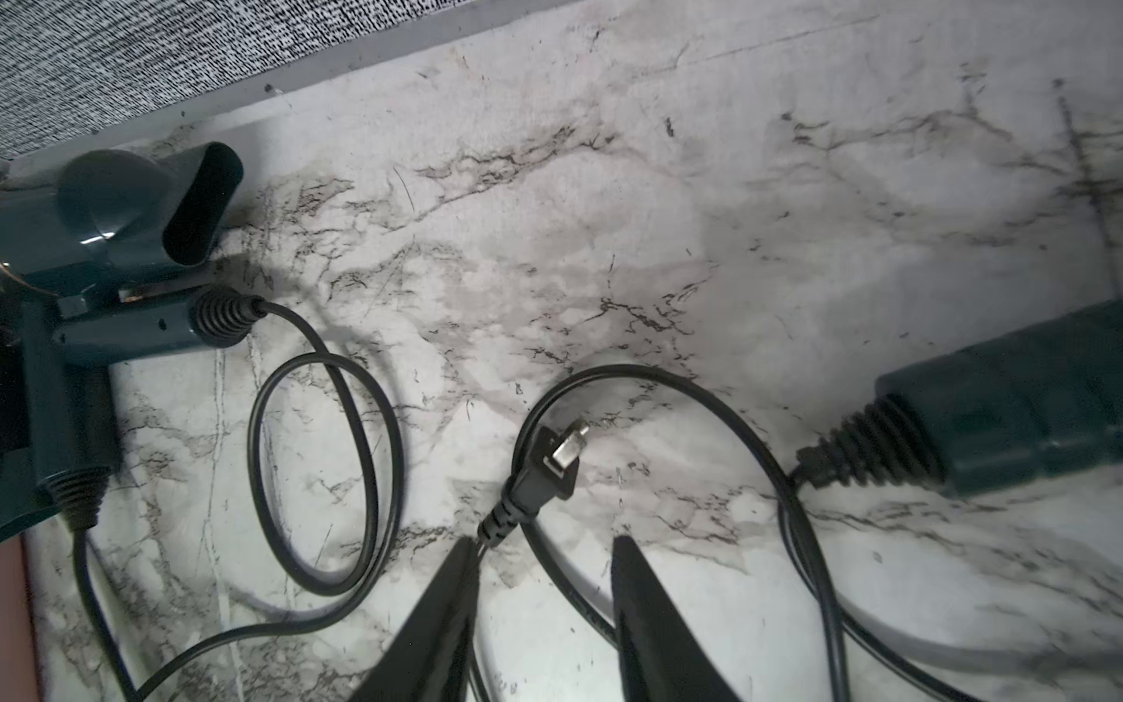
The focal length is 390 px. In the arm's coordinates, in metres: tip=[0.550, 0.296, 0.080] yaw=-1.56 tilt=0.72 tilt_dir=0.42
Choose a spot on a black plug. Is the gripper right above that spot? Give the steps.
Black plug: pixel (544, 478)
Where the gripper would land: (600, 511)
Error right in the picture ≈ -0.014 m
Error up in the picture ≈ 0.013 m
Picture right, in the arm's axes = (cos(yaw), sin(yaw)) = (cos(-1.56), sin(-1.56)) = (0.011, -1.000)
Picture up, in the arm's axes = (-sin(yaw), cos(yaw)) = (1.000, 0.011)
Move = error right × picture right + error up × picture up = -0.014 × (0.011, -1.000) + 0.013 × (1.000, 0.011) = (0.013, 0.014) m
New position = tip + move = (0.550, 0.296) + (0.013, 0.014) = (0.563, 0.310) m
Length of the move = √(0.013² + 0.014²) = 0.019 m
Lined up (within 0.02 m)? 0.019 < 0.02, so yes
